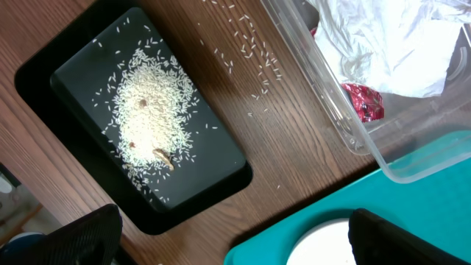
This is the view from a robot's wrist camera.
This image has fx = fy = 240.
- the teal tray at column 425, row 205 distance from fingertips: 38 cm
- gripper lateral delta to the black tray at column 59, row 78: left 24 cm
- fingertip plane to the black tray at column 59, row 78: 24 cm
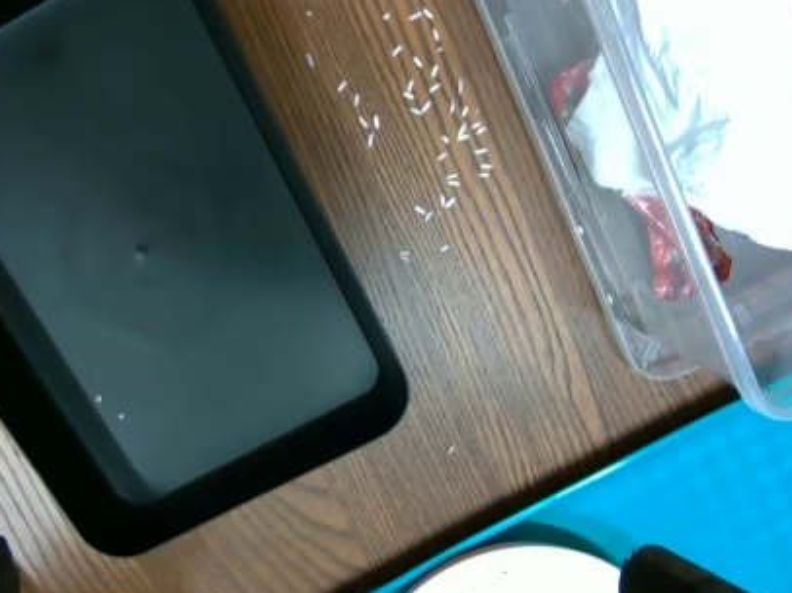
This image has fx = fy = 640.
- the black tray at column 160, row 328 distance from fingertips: 26 cm
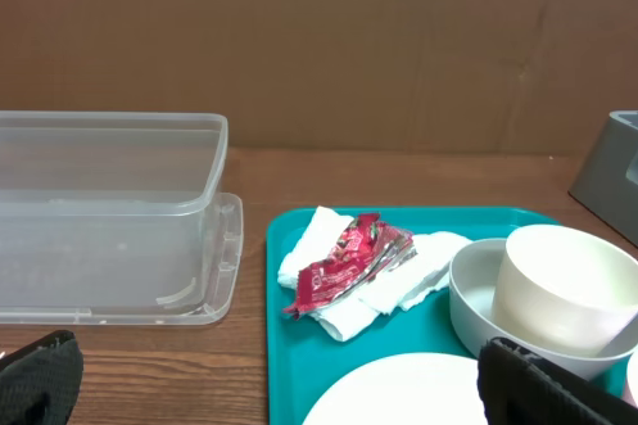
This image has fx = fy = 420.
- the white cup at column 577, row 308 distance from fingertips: 21 cm
